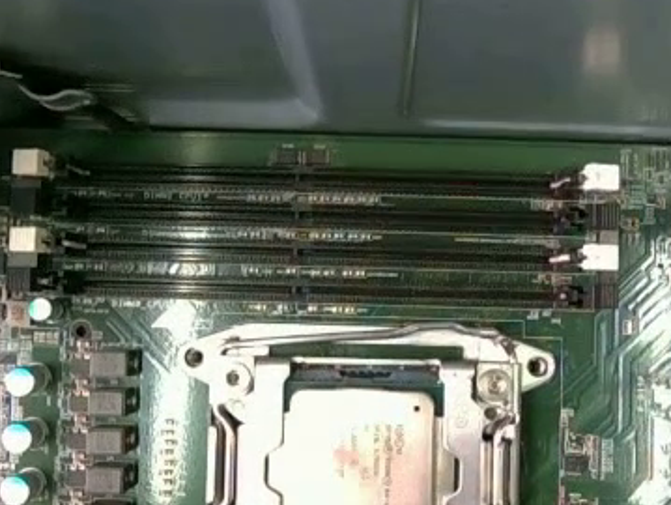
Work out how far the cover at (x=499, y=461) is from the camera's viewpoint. approx. 19.1cm
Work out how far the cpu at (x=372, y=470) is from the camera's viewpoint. approx. 19.2cm
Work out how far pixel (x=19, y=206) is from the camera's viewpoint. approx. 19.5cm
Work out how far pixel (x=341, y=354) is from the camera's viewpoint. approx. 20.1cm
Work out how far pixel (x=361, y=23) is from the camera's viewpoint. approx. 13.7cm
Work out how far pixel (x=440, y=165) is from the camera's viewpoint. approx. 20.3cm
